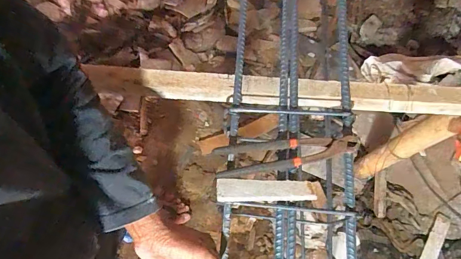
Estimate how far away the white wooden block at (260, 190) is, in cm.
50.3
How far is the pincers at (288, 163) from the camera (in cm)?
52.6
